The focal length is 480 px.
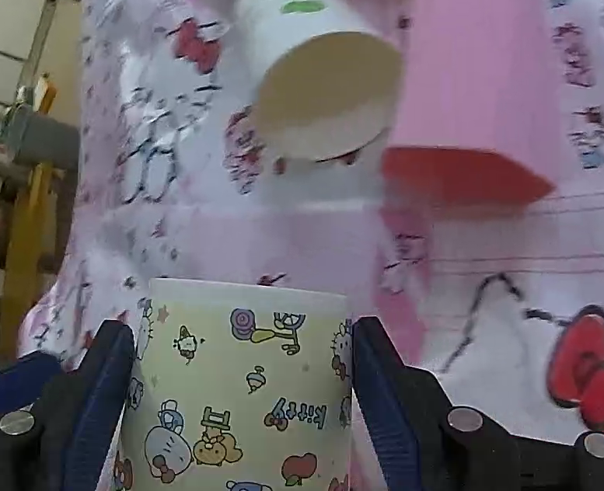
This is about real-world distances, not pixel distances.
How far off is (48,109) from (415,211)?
6.844 feet

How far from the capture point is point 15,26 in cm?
205.0

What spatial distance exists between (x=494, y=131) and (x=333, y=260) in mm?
113

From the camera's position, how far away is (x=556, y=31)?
0.566 feet

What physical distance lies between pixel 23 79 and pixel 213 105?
2389 millimetres

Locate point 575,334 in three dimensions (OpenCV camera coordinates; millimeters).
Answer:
(102, 34, 154)

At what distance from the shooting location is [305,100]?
19.5 centimetres

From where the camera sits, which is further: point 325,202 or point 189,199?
point 189,199

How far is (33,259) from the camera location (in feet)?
4.447

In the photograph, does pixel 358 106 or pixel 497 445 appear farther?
pixel 358 106

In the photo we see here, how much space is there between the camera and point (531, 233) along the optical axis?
17.7cm

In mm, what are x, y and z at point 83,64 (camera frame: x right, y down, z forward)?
(-221, -185, 429)

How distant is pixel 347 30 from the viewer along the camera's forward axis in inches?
6.59

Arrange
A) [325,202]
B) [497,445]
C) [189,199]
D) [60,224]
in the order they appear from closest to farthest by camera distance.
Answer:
[497,445] → [325,202] → [189,199] → [60,224]

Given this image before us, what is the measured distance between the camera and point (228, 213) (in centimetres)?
27.3

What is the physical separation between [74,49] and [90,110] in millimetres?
1781

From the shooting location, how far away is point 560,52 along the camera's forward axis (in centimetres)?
17.2

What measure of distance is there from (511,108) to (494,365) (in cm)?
9.4

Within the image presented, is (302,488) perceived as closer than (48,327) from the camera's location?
Yes

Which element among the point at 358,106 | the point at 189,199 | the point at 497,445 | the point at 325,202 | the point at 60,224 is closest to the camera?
the point at 497,445

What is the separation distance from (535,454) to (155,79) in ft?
1.082

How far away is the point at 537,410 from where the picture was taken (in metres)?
0.152

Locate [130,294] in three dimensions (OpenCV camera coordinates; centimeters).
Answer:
(-11.3, 3.4, 30.5)
